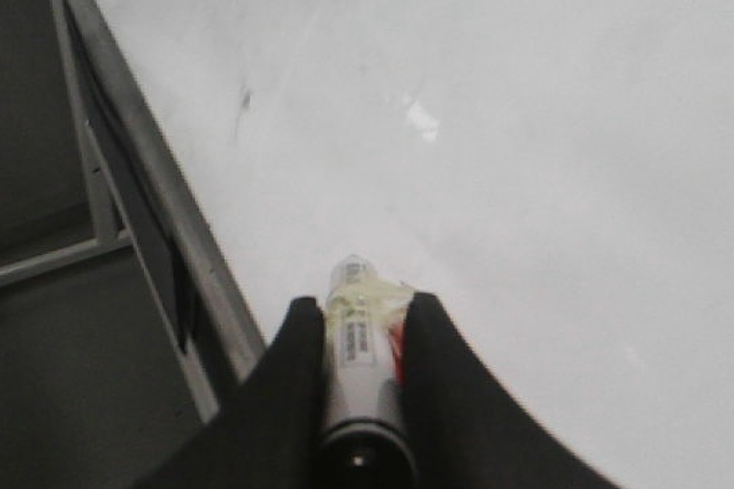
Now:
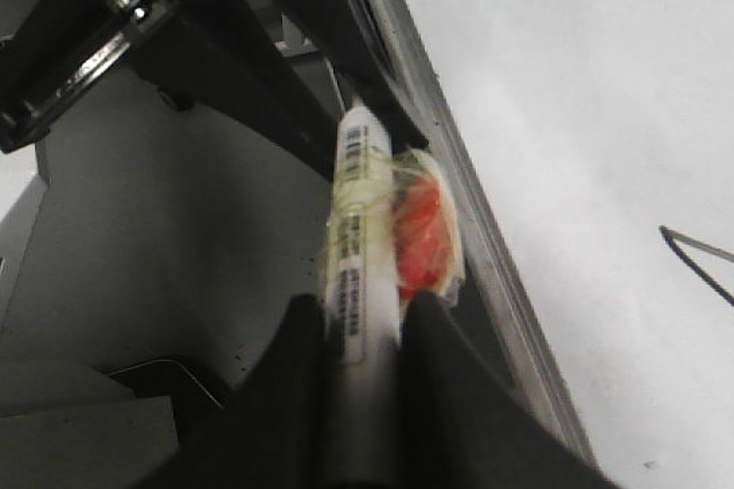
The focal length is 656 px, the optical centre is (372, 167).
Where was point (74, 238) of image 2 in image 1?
out of view
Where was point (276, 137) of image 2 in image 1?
moved
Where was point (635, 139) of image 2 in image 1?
[380, 252]
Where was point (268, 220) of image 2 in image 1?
[86, 443]
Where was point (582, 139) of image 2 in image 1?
[339, 260]
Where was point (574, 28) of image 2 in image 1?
[321, 164]
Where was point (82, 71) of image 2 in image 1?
moved
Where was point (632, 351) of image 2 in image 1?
hidden
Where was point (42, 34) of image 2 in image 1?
moved
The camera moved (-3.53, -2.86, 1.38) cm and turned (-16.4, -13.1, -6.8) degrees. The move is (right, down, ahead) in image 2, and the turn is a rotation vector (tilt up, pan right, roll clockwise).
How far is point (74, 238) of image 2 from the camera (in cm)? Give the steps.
In image 1: out of view, so can't triangulate
Depth by eye ≈ 120.8 cm
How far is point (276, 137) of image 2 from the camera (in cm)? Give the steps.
In image 1: it moved, so can't triangulate
Depth by eye ≈ 17.0 cm
